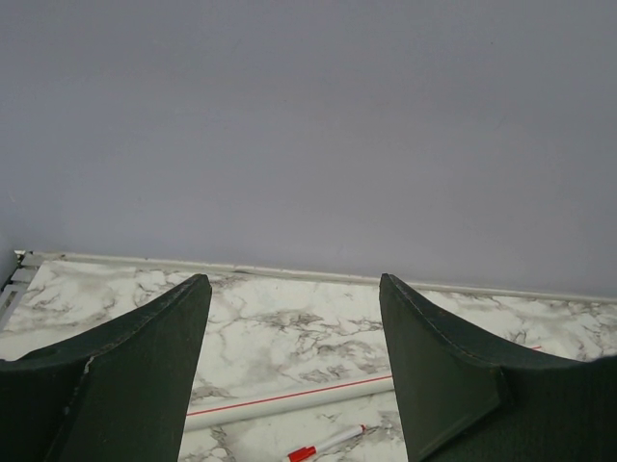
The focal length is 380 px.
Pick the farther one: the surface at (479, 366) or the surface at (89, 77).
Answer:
the surface at (89, 77)
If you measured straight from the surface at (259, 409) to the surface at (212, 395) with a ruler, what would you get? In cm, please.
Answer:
6.6 centimetres
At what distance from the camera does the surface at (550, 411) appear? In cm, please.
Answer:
5.0 centimetres
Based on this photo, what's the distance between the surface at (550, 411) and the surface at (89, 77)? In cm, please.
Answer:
48.1 centimetres
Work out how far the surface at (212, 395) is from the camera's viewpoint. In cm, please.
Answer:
48.3 centimetres
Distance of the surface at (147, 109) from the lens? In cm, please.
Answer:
42.8 centimetres
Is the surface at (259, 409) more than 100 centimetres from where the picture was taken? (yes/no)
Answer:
no
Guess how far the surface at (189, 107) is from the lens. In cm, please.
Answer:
42.7 centimetres
